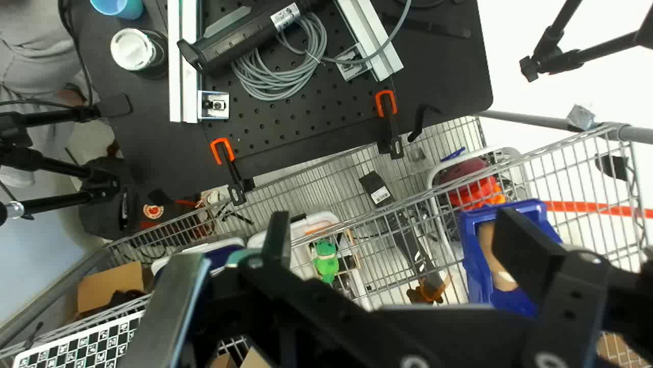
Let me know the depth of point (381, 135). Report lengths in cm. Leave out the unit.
62.4
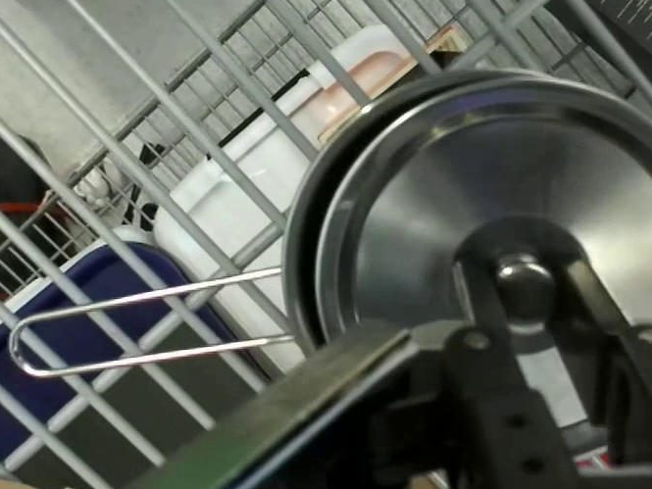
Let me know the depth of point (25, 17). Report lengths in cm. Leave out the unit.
92.1
